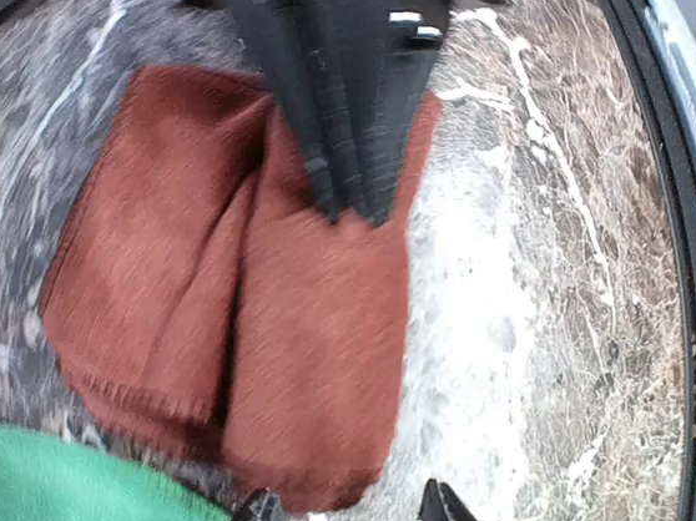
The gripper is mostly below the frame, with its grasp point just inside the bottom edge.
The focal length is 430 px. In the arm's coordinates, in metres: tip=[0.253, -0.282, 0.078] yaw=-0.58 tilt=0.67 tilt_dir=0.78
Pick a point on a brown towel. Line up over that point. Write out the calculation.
Brown towel: pixel (193, 221)
Where the gripper would land: (345, 492)
Offset right in the image ≈ -0.050 m
Offset up in the image ≈ 0.088 m
Image right, in the arm's axes = (cos(yaw), sin(yaw)) = (cos(-0.58), sin(-0.58)) = (0.836, -0.548)
Image up, in the arm's axes = (-sin(yaw), cos(yaw)) = (0.548, 0.836)
Move = offset right × image right + offset up × image up = -0.050 × (0.836, -0.548) + 0.088 × (0.548, 0.836) = (0.006, 0.101) m
Target = tip + move = (0.253, -0.282) + (0.006, 0.101) = (0.259, -0.181) m
Distance to move = √(0.006² + 0.101²) = 0.101 m
Lined up to begin with (within 0.02 m)? 0.101 ≥ 0.02, so no
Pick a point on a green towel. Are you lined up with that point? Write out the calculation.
Green towel: pixel (46, 506)
Where the gripper would land: (345, 492)
Offset right in the image ≈ -0.115 m
Offset up in the image ≈ -0.027 m
Image right, in the arm's axes = (cos(yaw), sin(yaw)) = (cos(-0.58), sin(-0.58)) = (0.836, -0.548)
Image up, in the arm's axes = (-sin(yaw), cos(yaw)) = (0.548, 0.836)
Move = offset right × image right + offset up × image up = -0.115 × (0.836, -0.548) + (-0.027) × (0.548, 0.836) = (-0.111, 0.040) m
Target = tip + move = (0.253, -0.282) + (-0.111, 0.040) = (0.142, -0.242) m
Distance to move = √((-0.111)² + 0.040²) = 0.118 m
Lined up (within 0.02 m)? 0.118 ≥ 0.02, so no
